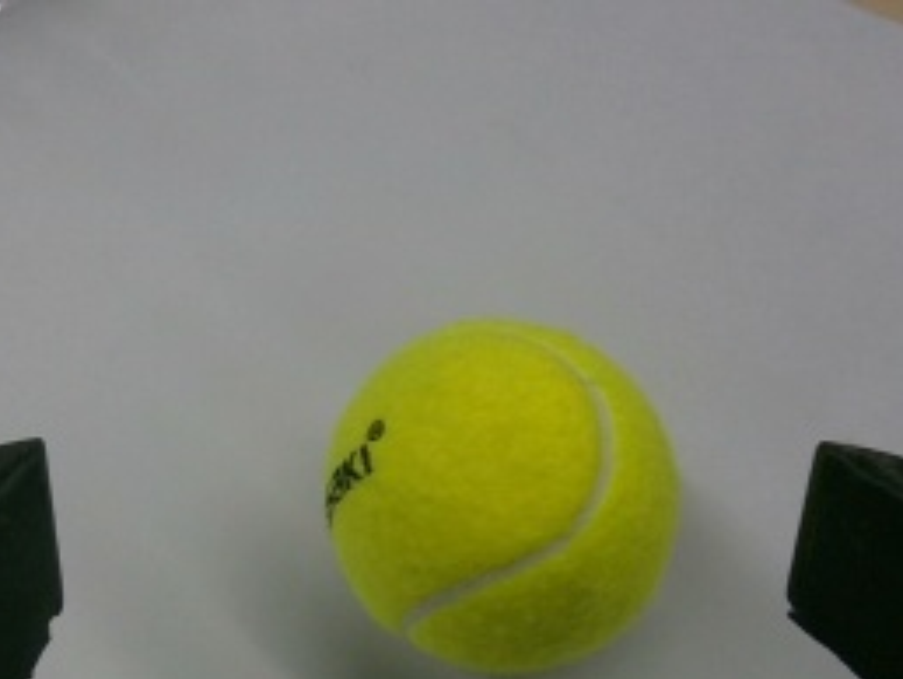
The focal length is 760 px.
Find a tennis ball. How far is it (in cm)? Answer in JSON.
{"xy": [502, 491], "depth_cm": 11.8}
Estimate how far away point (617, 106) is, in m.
0.249
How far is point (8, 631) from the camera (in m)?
0.076
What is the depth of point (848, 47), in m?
0.260
